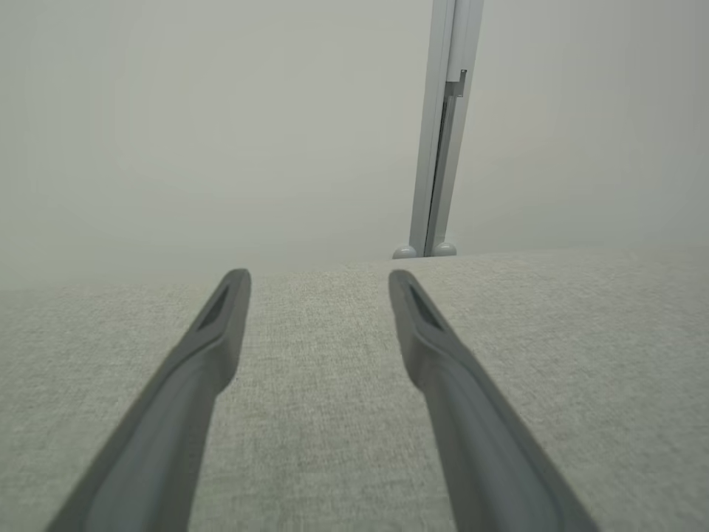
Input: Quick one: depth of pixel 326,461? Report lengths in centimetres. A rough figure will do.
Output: About 13 centimetres
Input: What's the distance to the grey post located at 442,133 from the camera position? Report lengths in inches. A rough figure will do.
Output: About 22 inches
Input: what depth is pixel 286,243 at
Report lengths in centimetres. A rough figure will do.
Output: About 56 centimetres
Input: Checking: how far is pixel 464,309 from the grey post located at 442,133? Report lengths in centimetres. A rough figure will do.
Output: About 40 centimetres
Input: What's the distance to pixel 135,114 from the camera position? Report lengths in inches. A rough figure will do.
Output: About 17 inches
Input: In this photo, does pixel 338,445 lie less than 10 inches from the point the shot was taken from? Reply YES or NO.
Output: YES
